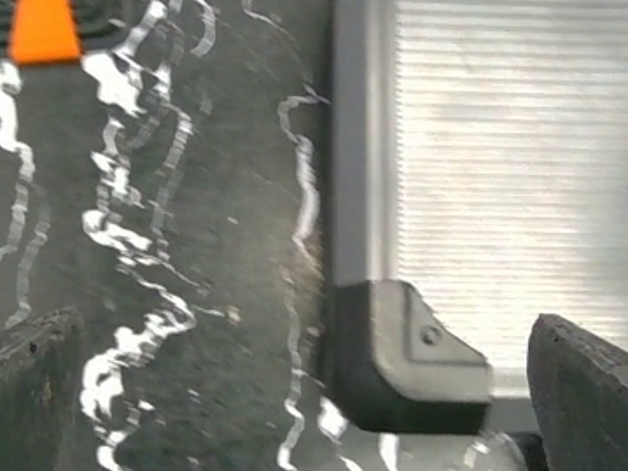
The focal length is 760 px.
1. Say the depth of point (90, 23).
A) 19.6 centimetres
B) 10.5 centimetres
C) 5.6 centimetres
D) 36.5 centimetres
D)
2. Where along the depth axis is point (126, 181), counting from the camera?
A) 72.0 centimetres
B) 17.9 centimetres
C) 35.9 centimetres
C)
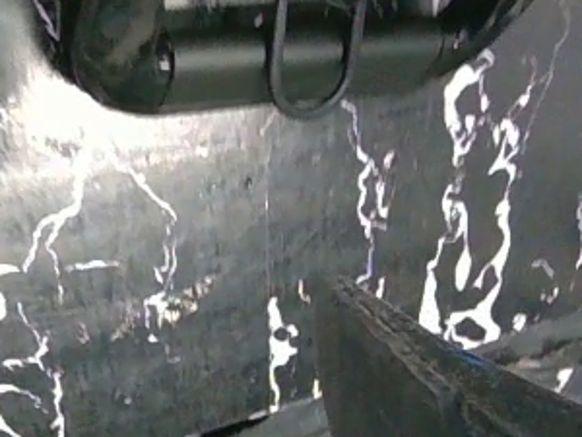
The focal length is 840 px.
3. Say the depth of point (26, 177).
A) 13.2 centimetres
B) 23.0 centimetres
B)
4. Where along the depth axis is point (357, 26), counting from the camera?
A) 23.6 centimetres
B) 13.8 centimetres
A)
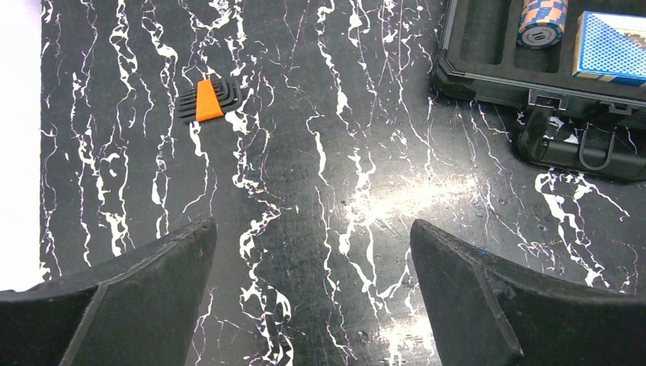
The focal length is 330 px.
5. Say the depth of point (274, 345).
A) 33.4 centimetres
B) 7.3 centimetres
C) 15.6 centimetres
A)
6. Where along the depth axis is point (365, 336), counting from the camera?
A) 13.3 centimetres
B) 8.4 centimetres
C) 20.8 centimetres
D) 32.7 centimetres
D)
